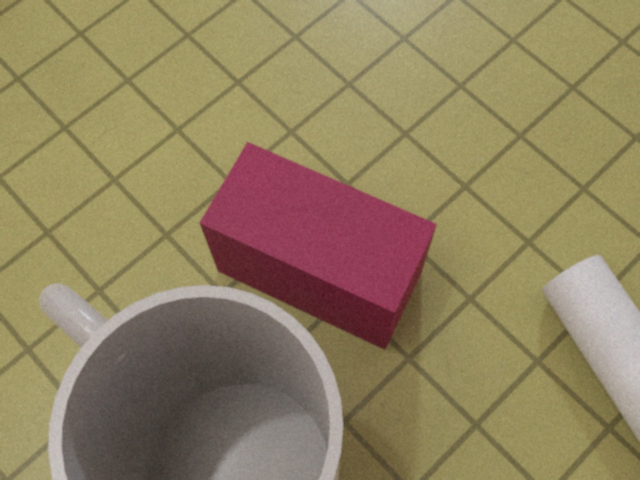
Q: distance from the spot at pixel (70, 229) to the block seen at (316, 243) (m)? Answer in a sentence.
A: From the spot at pixel (70, 229) to the block seen at (316, 243) it is 0.114 m.
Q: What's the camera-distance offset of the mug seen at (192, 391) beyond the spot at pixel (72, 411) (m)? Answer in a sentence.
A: From the camera, the mug seen at (192, 391) is more distant than the spot at pixel (72, 411) by 0.088 m.
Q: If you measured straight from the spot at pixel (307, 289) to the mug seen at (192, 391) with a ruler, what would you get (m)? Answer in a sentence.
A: The real-world distance between the spot at pixel (307, 289) and the mug seen at (192, 391) is approximately 0.054 m.
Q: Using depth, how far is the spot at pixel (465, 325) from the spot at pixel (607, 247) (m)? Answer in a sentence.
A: Measured in 3D, the distance from the spot at pixel (465, 325) to the spot at pixel (607, 247) is 0.066 m.
